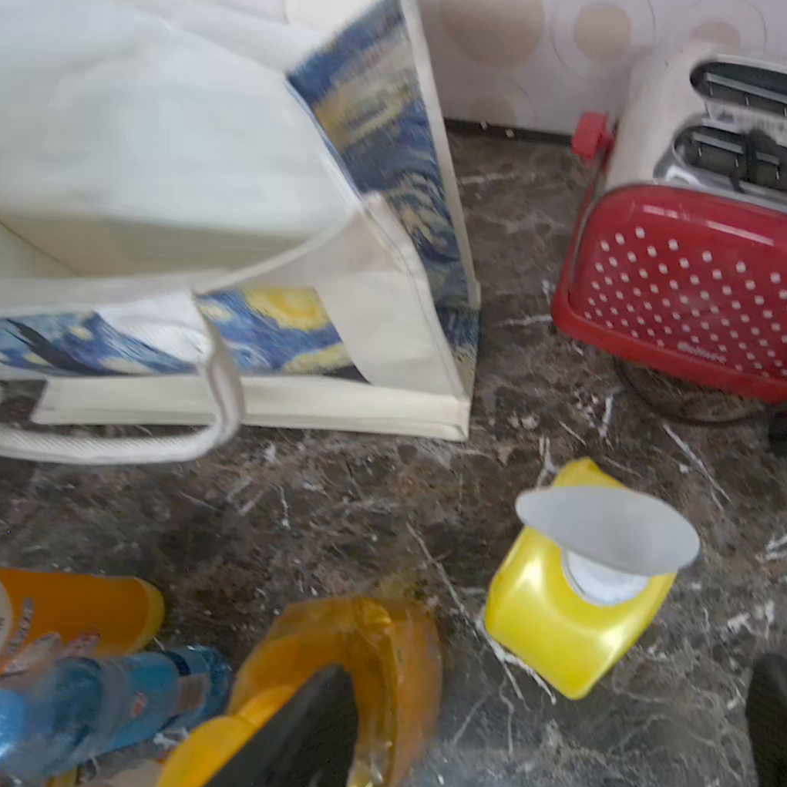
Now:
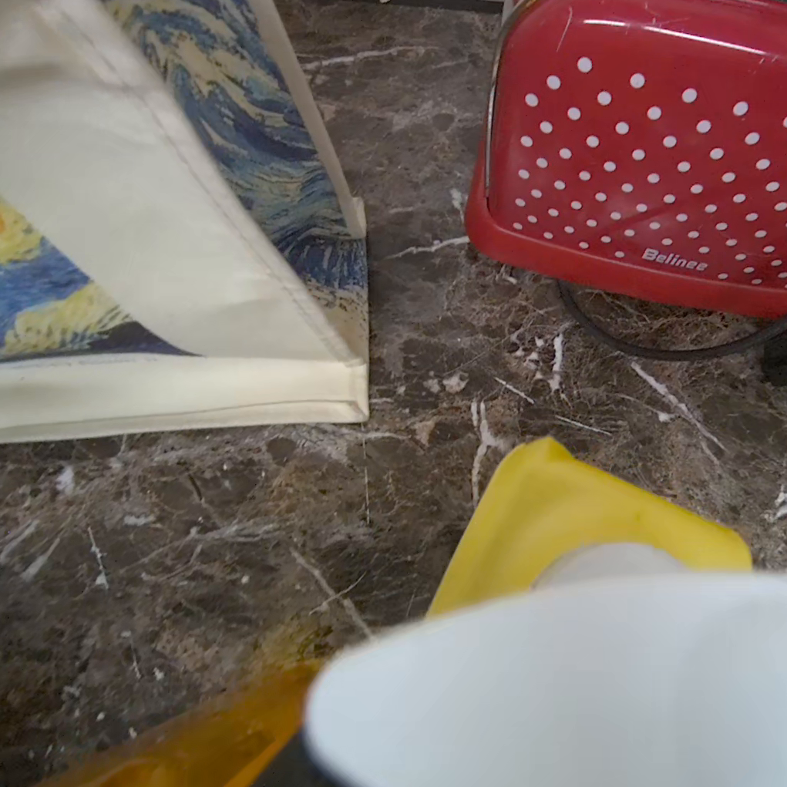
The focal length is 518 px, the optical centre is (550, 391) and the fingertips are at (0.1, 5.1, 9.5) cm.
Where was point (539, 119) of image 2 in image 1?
[608, 256]
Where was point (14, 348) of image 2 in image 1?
[284, 371]
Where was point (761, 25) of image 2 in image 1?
[757, 222]
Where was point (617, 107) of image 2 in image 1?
[660, 257]
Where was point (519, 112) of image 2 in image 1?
[596, 251]
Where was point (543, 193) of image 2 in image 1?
[608, 299]
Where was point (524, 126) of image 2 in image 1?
[598, 259]
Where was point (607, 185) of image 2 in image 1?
[653, 300]
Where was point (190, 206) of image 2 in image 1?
[410, 313]
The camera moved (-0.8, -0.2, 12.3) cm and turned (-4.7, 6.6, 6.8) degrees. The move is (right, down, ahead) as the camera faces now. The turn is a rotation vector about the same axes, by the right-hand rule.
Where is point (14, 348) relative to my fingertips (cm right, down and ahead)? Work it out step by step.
Same point in image 1: (284, 371)
Lens distortion: small
With the camera's turn undone = (284, 371) rotated by (4.7, -6.6, -6.8) degrees = (199, 363)
Shift in x = 199 − 14 = 185 px
Pixels from centre = 199 − 550 = -351 px
Depth = (focal length × move right − pixels from centre × move ahead) ÷ shift = (518 × (-0.8) − (-351) × 12.3) ÷ 185 = (-414.4 − (-4317.3)) ÷ 185 = 3902.9 ÷ 185 = 21.1 cm
Right of the camera ≈ -22.0 cm
Down from the camera ≈ -1.6 cm
From the fingertips = (right, down, depth) − fingertips = (-22.0, -1.6, 21.1) − (0.1, 5.1, 9.5) = (-22.1, -6.7, 11.6) cm
Would the fingertips close on that exact spot? no
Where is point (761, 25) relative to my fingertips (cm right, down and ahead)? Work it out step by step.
Same point in image 1: (757, 222)
Lens distortion: small
With the camera's turn undone = (757, 222) rotated by (4.7, -6.6, -6.8) degrees = (673, 161)
Shift in y = 161 − 25 = 136 px
Pixels from centre = 161 − 391 = -230 px
Depth = (focal length × move down − pixels from centre × move ahead) ÷ shift = (518 × (-0.2) − (-230) × 12.3) ÷ 136 = (-103.6 − (-2829)) ÷ 136 = 2725.4 ÷ 136 = 20.0 cm
Right of the camera ≈ 8.2 cm
Down from the camera ≈ -13.1 cm
From the fingertips = (right, down, depth) − fingertips = (8.2, -13.1, 20.0) − (0.1, 5.1, 9.5) = (8.1, -18.2, 10.5) cm
Would the fingertips close on that exact spot? no
